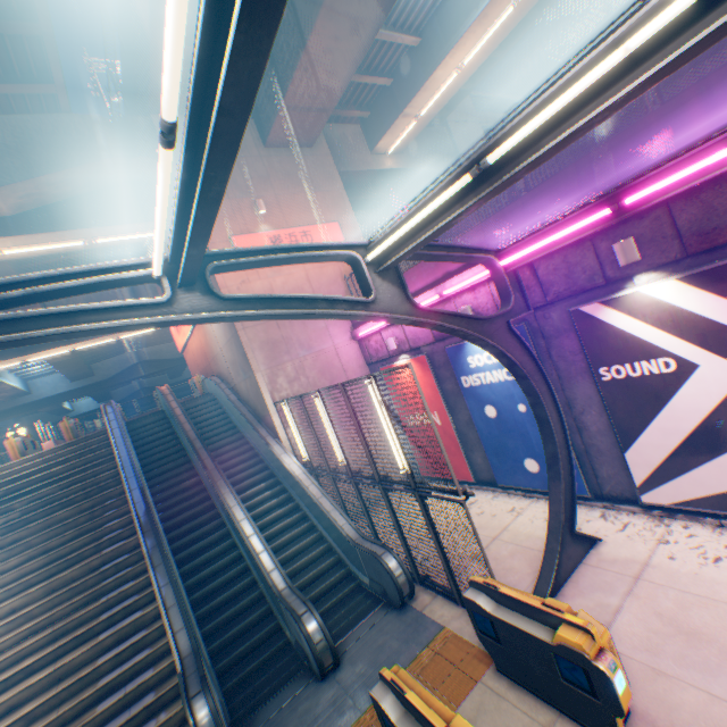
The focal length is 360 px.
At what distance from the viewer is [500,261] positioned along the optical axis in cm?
742

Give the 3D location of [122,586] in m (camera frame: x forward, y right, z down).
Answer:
(8.56, -5.69, 5.26)

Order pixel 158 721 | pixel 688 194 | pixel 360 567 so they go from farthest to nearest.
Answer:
pixel 360 567 → pixel 158 721 → pixel 688 194

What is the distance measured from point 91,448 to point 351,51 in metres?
15.3

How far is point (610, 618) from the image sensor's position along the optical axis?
5.70 meters

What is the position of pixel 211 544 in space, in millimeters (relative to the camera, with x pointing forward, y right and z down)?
(9953, -4152, 4961)

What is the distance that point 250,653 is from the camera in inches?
308

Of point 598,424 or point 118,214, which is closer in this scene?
point 598,424

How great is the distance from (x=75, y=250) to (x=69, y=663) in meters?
12.2

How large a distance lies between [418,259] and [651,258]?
396 centimetres

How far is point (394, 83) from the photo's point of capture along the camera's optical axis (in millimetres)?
14695

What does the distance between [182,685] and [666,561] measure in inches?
334

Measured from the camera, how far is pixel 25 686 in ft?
22.6

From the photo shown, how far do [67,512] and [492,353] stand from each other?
12.2 metres

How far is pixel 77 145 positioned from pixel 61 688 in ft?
44.8

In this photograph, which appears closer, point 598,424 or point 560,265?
point 560,265

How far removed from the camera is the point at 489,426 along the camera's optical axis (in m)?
10.2

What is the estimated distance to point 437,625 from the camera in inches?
270

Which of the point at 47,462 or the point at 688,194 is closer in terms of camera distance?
the point at 688,194

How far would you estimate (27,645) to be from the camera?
7523mm

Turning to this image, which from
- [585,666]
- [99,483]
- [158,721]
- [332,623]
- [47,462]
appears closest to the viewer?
[585,666]

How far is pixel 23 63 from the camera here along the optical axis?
959 cm

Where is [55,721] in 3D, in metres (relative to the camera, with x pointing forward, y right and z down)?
(6.57, -5.57, 6.47)
